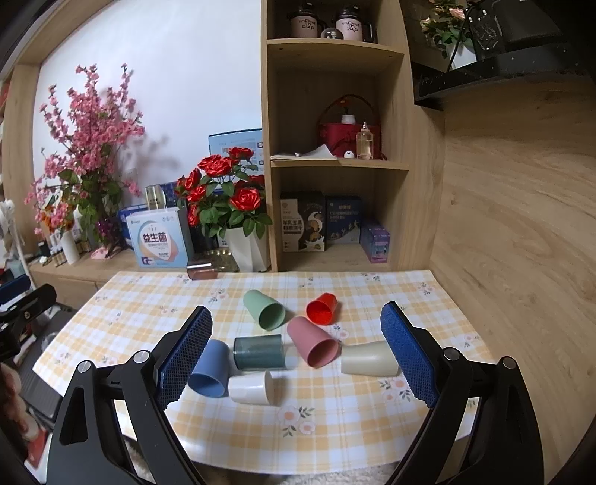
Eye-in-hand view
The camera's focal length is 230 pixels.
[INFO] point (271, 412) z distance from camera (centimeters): 31.9
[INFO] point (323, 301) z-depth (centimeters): 51.3
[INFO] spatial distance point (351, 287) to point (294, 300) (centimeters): 17.7
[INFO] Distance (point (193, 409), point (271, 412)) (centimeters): 14.3
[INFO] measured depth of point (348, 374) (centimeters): 38.8
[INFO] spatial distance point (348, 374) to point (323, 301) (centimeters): 18.0
